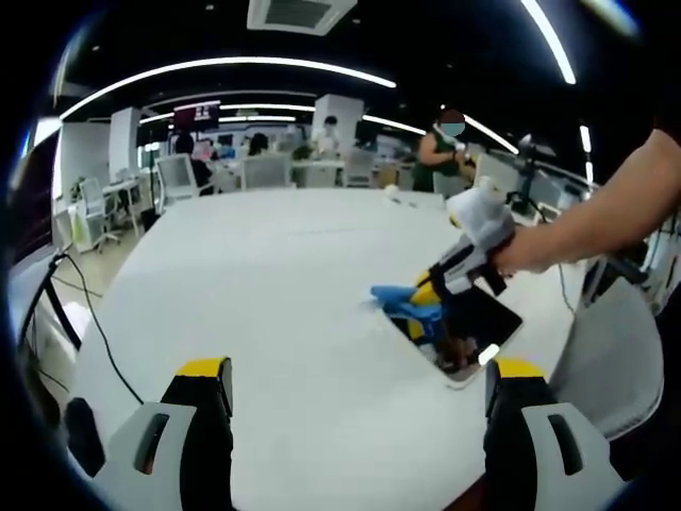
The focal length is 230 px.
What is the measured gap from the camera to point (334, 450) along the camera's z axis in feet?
0.473

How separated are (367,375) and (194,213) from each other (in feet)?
2.530

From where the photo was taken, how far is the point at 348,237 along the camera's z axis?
0.565 m

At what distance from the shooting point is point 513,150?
445.2 centimetres

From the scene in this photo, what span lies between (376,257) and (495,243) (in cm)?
28.1

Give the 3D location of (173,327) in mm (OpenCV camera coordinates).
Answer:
(-245, 91, 229)

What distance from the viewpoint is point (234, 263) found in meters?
0.395

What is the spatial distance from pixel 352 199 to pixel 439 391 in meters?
0.858

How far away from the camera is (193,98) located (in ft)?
10.598

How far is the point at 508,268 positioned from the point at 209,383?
0.308m

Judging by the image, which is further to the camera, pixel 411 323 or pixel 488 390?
pixel 411 323

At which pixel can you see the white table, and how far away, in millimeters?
(287,287), 351 millimeters

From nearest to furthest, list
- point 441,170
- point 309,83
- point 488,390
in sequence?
1. point 488,390
2. point 441,170
3. point 309,83

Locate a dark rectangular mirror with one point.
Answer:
[479, 325]

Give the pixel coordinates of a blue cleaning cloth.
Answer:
(397, 296)

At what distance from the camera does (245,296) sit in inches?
12.49

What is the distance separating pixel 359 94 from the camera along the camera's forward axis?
4.453 meters

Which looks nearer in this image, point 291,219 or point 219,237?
point 219,237

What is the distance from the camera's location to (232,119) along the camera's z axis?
421.2cm

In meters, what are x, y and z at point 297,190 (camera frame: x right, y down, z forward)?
(-0.270, -0.346, 1.047)

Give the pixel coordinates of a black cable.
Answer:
(100,330)
